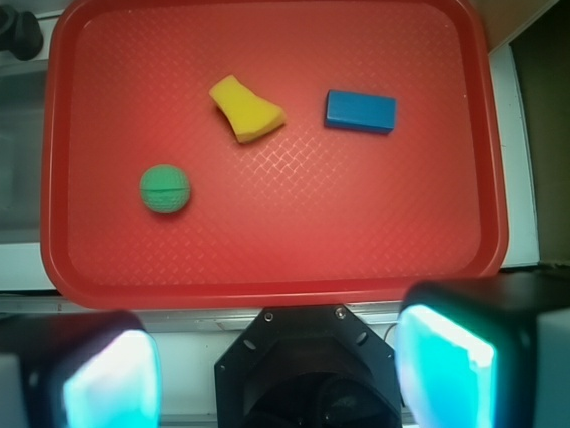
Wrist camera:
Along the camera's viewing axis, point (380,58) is 0.296m out.
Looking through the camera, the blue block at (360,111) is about 0.281m away.
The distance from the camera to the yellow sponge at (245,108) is 0.261m.
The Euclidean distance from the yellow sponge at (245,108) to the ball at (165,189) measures 0.089m.
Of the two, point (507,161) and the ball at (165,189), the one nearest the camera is the ball at (165,189).
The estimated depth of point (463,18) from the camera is 0.295m.
